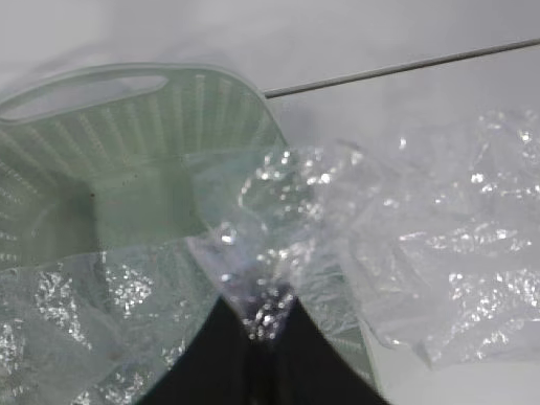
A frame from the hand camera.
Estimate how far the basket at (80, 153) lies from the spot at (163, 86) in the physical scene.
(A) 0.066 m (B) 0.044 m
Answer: A
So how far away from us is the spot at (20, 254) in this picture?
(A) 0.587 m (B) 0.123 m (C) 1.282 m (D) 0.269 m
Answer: D
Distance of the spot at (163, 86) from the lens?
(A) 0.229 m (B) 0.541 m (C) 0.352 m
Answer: A
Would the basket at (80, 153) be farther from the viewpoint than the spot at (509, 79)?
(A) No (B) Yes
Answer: A
